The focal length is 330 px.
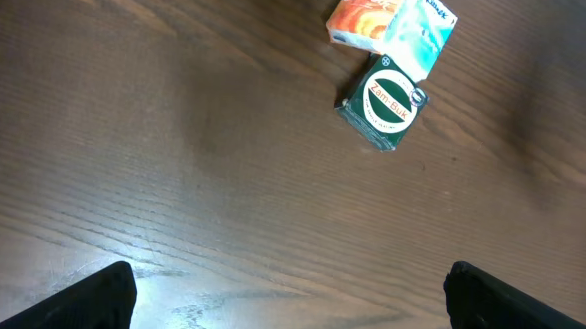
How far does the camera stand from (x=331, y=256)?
0.299 m

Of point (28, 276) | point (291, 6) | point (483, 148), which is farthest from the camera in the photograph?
point (483, 148)

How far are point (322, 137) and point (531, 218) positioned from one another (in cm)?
26.8

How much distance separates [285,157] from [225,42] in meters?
0.109

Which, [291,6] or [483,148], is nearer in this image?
[291,6]

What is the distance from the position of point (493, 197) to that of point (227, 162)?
28.6 centimetres

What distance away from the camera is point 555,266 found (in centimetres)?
38.0

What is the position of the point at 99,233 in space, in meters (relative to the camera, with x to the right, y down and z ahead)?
(-0.149, 0.053, 0.245)

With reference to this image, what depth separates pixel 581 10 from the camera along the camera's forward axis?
0.389m

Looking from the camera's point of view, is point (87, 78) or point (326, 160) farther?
point (326, 160)

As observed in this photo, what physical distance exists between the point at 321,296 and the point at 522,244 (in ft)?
0.798

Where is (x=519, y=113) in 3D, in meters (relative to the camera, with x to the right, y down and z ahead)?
(0.252, -0.057, 0.362)

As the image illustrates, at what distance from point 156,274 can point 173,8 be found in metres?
0.214

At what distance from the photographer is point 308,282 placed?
0.293m

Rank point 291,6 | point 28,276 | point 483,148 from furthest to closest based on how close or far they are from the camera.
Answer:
1. point 483,148
2. point 291,6
3. point 28,276

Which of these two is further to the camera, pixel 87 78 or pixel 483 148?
pixel 483 148

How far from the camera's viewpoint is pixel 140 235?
253 mm

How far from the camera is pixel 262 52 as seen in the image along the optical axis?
280mm

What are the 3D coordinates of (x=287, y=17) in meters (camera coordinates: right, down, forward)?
(-0.005, -0.130, 0.286)

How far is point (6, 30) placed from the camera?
0.744ft

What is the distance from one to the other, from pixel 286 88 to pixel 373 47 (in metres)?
0.081

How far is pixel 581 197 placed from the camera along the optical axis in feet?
1.282

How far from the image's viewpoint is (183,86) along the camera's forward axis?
261mm
